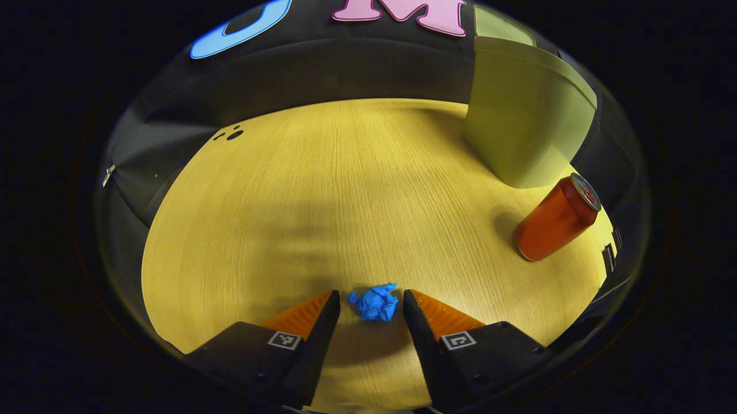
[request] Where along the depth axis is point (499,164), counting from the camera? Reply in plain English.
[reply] About 224 millimeters from the camera.
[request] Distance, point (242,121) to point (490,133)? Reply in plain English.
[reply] They're about 664 millimeters apart.
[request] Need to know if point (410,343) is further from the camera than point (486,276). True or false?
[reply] False
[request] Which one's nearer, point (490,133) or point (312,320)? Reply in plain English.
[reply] It's point (312,320).
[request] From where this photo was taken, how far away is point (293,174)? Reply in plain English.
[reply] 236 millimeters or so.
